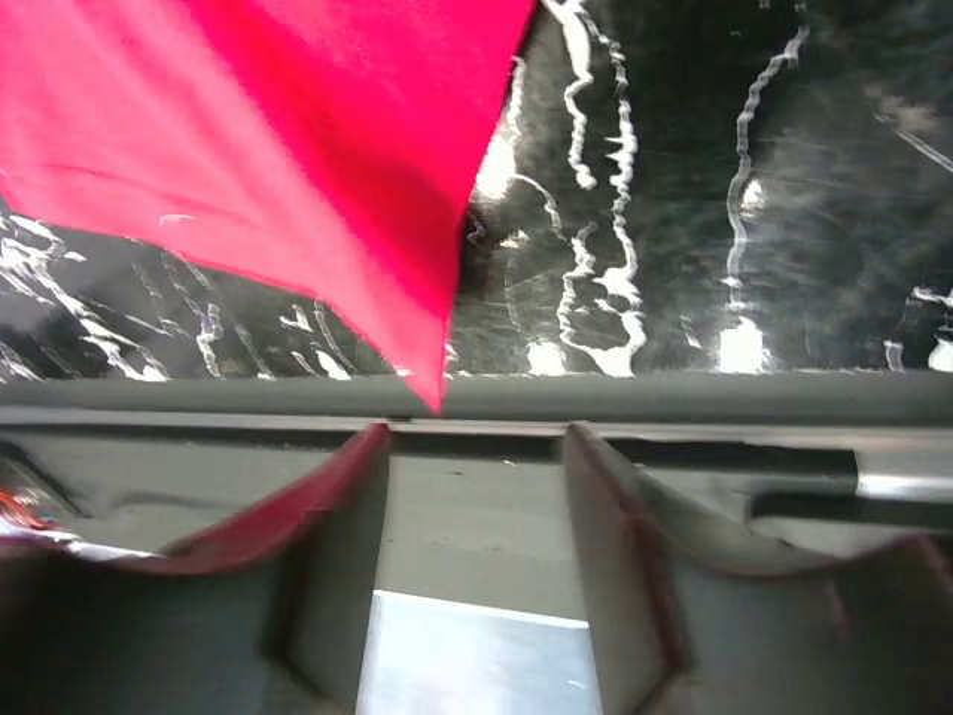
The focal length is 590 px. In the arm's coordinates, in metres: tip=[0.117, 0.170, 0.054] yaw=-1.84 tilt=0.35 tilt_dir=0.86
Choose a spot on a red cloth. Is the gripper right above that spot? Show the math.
Red cloth: pixel (316, 133)
Where the gripper would land: (523, 331)
Offset right in the image ≈ -0.056 m
Offset up in the image ≈ 0.058 m
Image right, in the arm's axes = (cos(yaw), sin(yaw)) = (cos(-1.84), sin(-1.84)) = (-0.266, -0.964)
Image up, in the arm's axes = (-sin(yaw), cos(yaw)) = (0.964, -0.266)
Move = offset right × image right + offset up × image up = -0.056 × (-0.266, -0.964) + 0.058 × (0.964, -0.266) = (0.071, 0.039) m
Goal = tip + move = (0.117, 0.170) + (0.071, 0.039) = (0.188, 0.209) m
Distance to move = √(0.071² + 0.039²) = 0.081 m
Lined up (within 0.02 m)? 0.081 ≥ 0.02, so no
